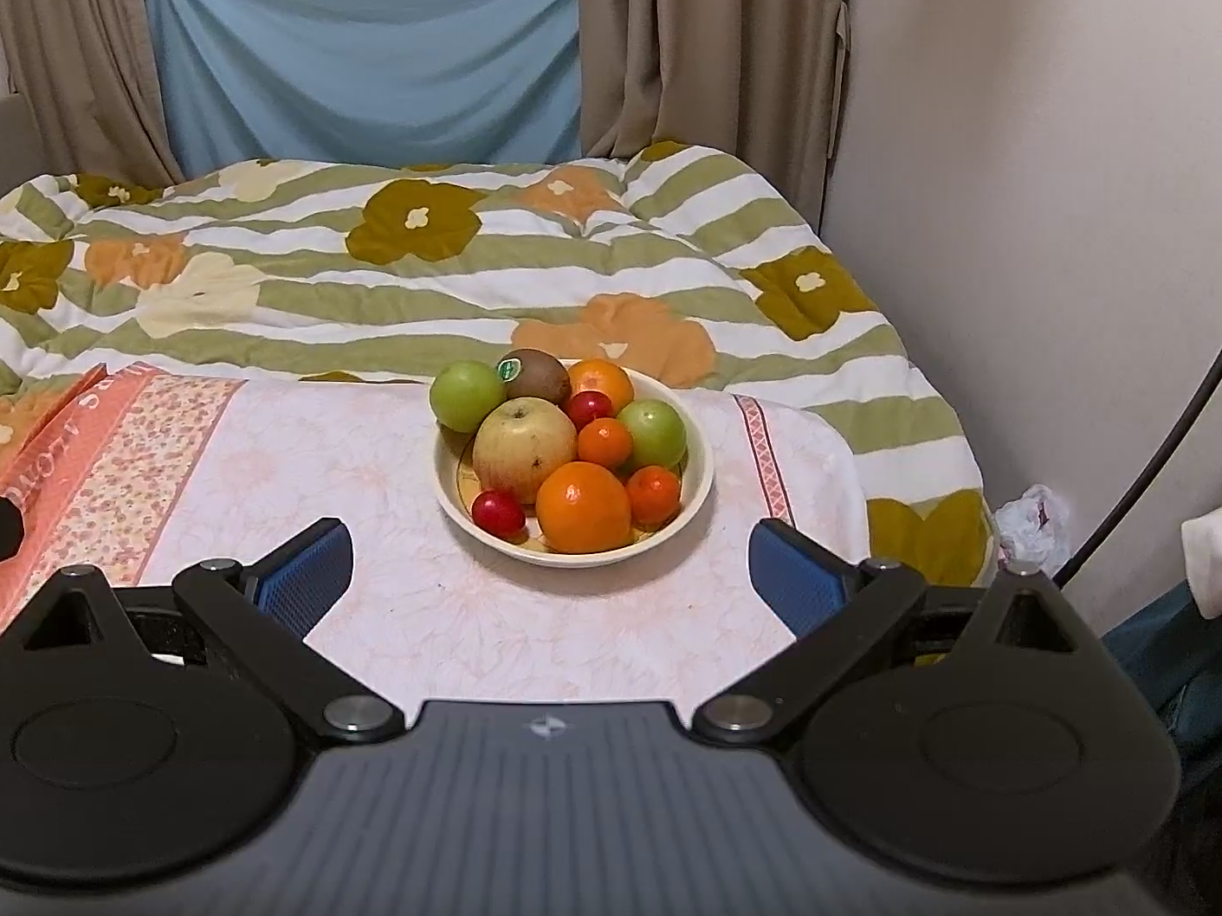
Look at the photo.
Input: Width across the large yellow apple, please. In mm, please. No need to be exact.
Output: Approx. 76 millimetres.
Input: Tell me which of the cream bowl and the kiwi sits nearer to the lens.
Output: The cream bowl.
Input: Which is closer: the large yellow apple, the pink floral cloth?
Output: The large yellow apple.
